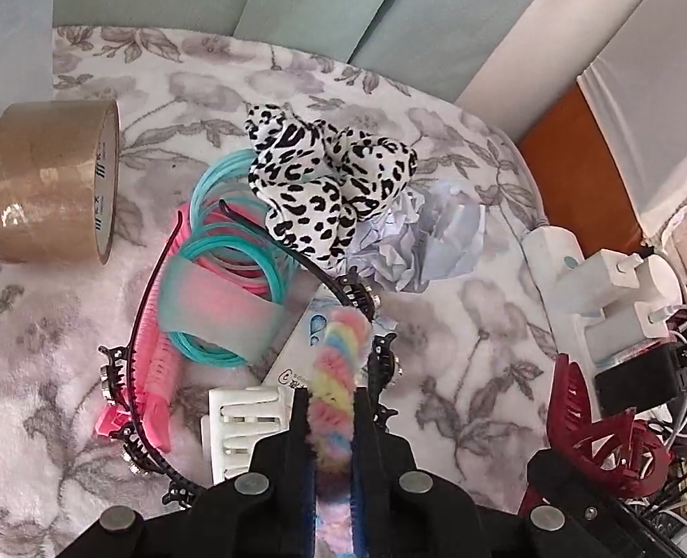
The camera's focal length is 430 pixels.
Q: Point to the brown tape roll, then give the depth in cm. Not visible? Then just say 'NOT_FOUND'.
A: [47, 181], 14.7 cm
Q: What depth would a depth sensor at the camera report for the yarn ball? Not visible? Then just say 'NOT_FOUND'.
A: NOT_FOUND
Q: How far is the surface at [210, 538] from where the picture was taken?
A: 6.1 cm
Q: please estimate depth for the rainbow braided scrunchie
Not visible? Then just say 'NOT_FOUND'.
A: 9.9 cm
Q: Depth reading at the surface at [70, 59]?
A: 27.6 cm
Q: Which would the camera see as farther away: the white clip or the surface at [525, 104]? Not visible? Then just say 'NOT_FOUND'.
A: the surface at [525, 104]
